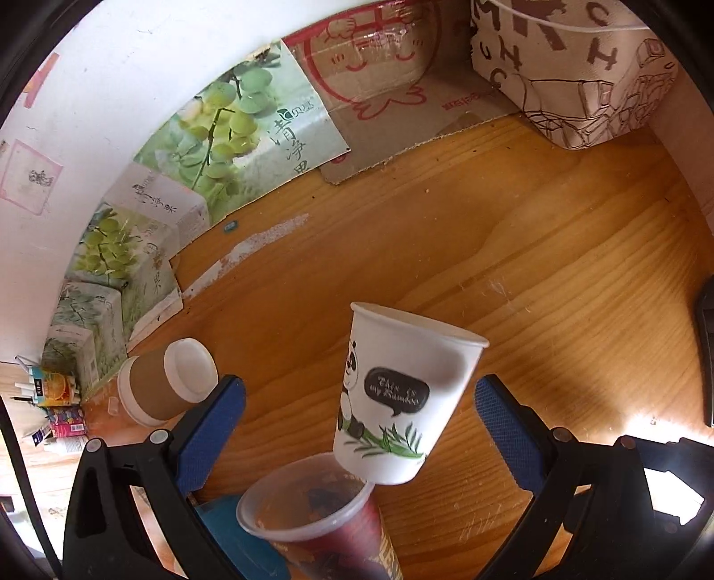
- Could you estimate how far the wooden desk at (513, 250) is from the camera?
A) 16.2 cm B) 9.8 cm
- A)
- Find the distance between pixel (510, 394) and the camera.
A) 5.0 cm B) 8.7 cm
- B)
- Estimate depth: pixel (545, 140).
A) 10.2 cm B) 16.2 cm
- B)
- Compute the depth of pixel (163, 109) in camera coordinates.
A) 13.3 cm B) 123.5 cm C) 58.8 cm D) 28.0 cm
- A)
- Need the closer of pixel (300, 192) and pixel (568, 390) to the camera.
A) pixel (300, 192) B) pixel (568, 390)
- B)
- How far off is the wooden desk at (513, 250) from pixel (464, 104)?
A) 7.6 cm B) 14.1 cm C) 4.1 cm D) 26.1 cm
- B)
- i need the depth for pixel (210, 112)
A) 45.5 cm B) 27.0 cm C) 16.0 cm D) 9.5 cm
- C)
